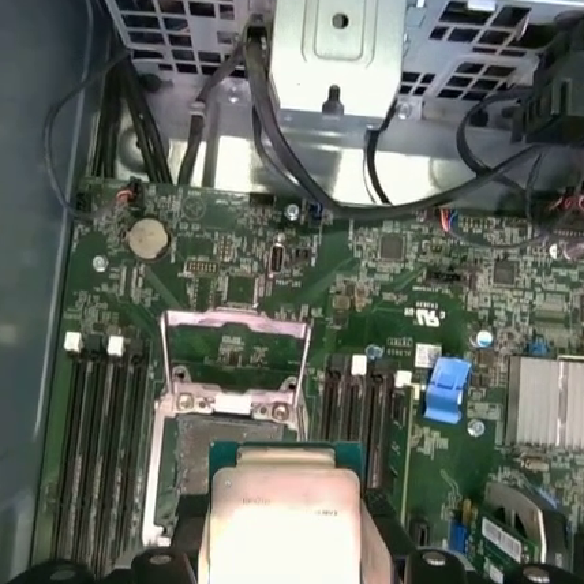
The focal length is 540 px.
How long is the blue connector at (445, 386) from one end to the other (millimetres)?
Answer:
Estimated 32 millimetres.
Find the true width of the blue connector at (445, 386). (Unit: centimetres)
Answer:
Maybe 1.8 centimetres.
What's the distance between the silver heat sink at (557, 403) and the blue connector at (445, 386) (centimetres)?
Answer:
Around 5.2 centimetres, point to point.
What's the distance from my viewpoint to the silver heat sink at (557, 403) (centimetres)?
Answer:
Maybe 25.7 centimetres.
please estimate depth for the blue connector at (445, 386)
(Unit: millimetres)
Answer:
About 264 millimetres from the camera.
